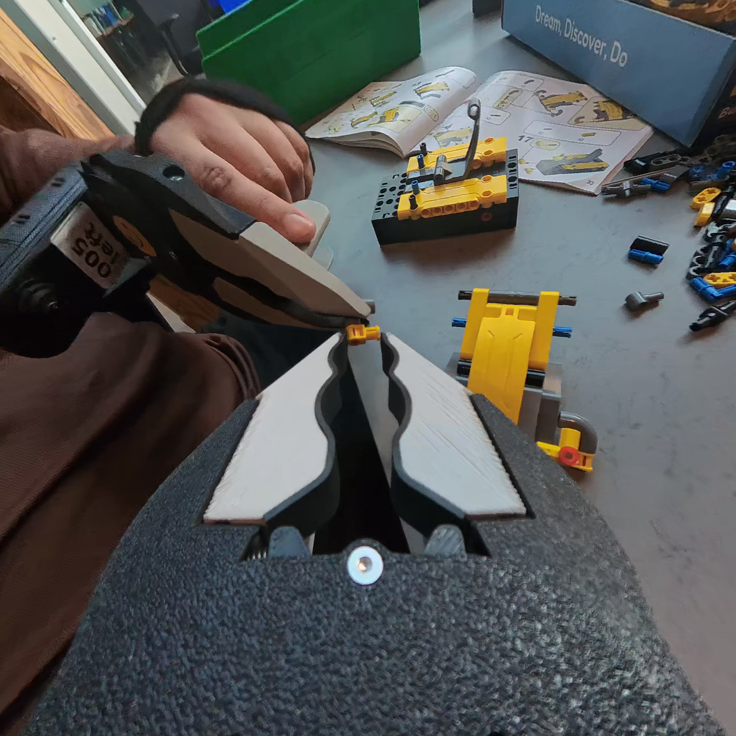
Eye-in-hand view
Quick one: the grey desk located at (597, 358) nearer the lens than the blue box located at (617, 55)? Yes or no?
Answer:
yes
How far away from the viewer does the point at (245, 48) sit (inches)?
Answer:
14.0 in
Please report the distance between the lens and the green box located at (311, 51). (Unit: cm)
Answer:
38.1 cm
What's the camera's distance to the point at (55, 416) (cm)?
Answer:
18.6 cm
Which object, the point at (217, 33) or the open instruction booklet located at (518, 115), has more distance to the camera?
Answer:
the point at (217, 33)
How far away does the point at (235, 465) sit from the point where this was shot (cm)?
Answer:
7.3 cm
